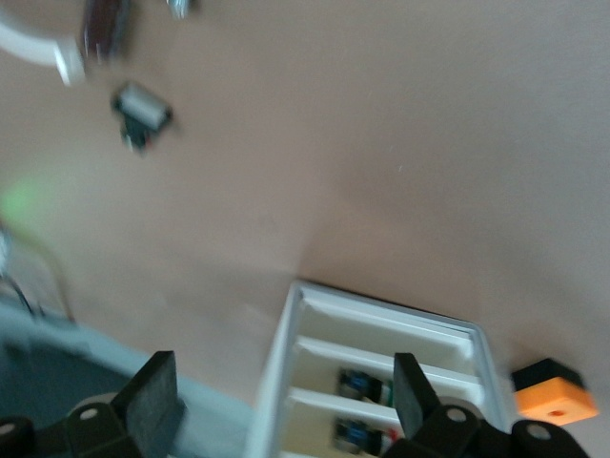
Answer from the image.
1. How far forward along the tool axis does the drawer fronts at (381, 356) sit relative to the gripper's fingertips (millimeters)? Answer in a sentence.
Ignoring sideways offset, the drawer fronts at (381, 356) is ahead of the fingertips along the tool axis by 302 mm.
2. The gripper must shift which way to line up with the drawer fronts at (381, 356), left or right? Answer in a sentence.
To reach the drawer fronts at (381, 356), the hand has to go right.
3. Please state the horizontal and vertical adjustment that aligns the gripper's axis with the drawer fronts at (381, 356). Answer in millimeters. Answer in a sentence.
Aligning the claw with the drawer fronts at (381, 356) in the gripper frame takes 105 mm right and 123 mm down.
